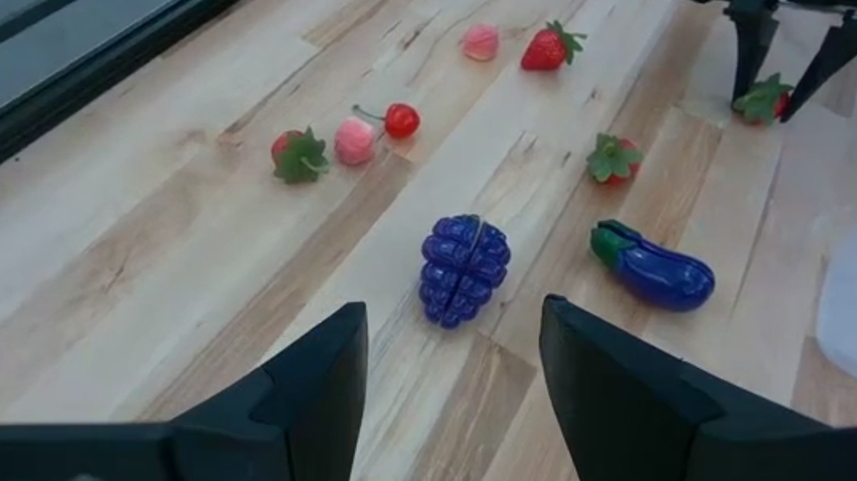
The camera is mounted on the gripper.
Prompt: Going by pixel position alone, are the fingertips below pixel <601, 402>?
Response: No

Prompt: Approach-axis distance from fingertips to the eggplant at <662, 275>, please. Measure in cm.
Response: 17.8

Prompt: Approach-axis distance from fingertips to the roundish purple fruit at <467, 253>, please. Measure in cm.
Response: 16.3

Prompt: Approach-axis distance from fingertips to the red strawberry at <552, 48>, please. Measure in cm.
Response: 33.8

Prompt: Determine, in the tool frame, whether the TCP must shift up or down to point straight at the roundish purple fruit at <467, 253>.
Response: down

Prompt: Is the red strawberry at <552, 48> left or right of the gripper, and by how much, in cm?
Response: 10.7 right

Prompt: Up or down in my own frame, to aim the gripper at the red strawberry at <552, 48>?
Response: up

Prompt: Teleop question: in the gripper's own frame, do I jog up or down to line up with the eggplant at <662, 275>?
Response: down

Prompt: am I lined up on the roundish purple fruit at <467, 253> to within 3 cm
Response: No

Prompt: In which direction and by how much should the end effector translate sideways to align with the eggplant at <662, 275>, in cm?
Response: 14.0 right

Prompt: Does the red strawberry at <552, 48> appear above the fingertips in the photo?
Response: Yes

